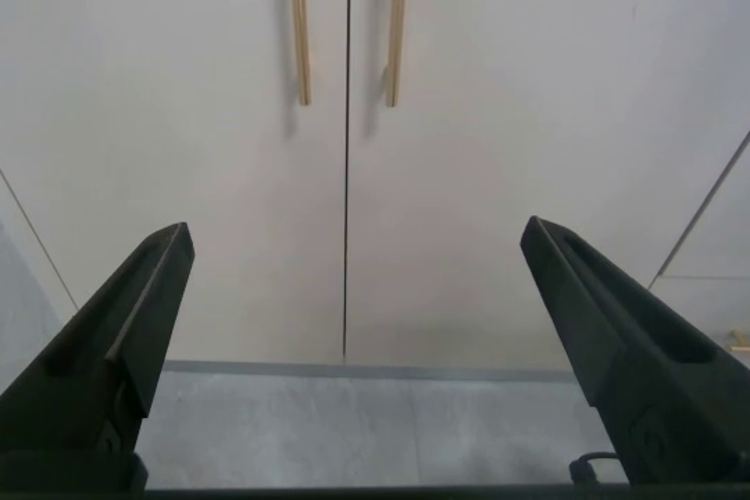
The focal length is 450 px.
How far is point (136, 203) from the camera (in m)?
0.54
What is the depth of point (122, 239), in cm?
58.1
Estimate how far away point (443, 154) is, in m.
0.49
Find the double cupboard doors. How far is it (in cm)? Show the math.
Location: (467, 209)
Opposite edges: (10, 184), (711, 184)
Span in the image = 711 - 10 = 701 px
Actual span ≈ 81.1 cm
Depth = focal length * actual span / span in the image = 450 * 81.1 / 701 = 52.1 cm
